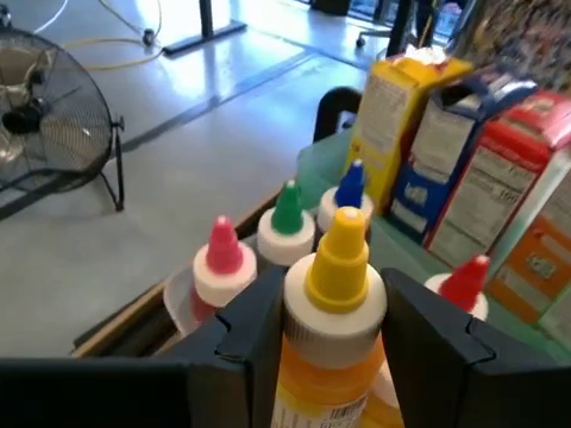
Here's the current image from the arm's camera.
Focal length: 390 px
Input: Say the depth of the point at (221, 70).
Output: About 243.9 centimetres
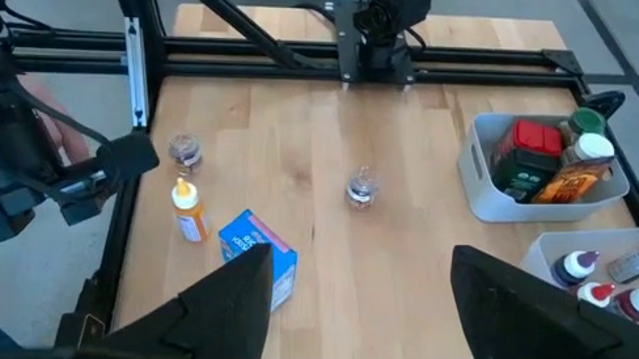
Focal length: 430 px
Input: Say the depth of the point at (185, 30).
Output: About 75.8 centimetres
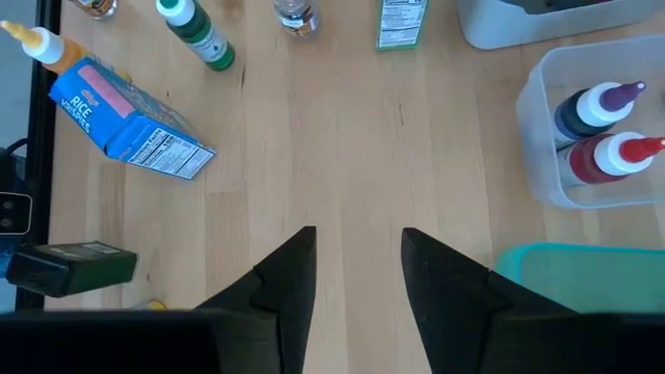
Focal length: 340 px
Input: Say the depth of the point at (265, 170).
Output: About 35.0 centimetres
